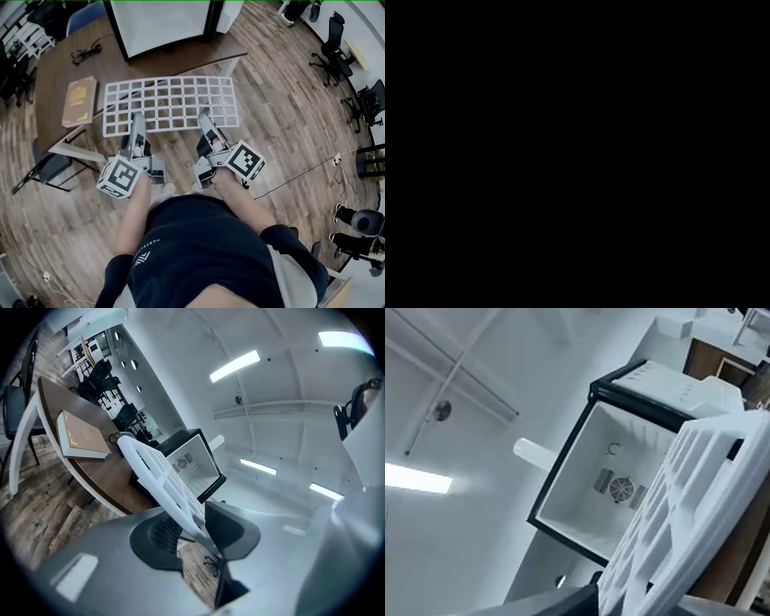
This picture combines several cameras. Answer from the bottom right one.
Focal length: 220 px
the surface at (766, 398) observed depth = 7.8 feet
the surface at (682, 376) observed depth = 2.4 feet
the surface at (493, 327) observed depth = 7.8 feet
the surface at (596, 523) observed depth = 2.4 feet
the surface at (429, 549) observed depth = 9.3 feet
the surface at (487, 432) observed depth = 10.3 feet
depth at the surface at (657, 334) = 12.0 feet
